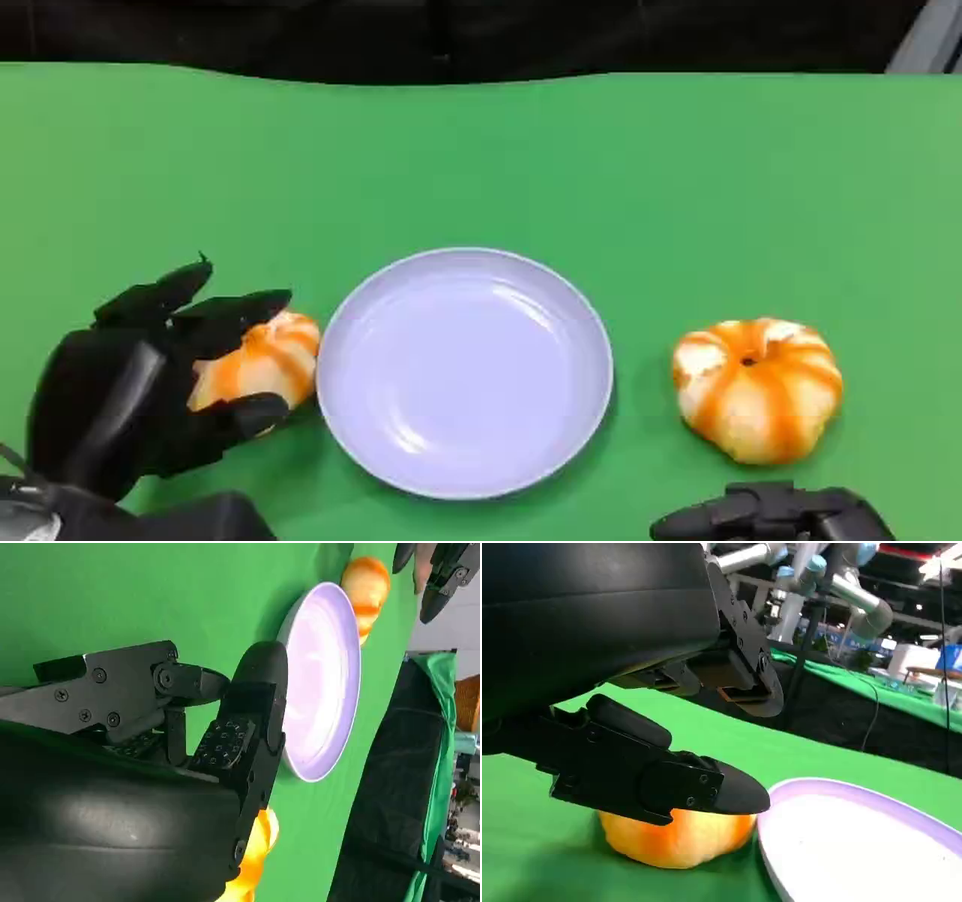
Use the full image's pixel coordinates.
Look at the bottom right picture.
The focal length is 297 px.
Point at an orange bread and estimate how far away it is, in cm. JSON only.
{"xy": [678, 835], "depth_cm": 15.1}
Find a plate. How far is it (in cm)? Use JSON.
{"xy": [871, 801], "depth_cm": 27.4}
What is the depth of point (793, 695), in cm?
79.9
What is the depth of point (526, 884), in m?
0.13
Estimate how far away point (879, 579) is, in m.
5.16
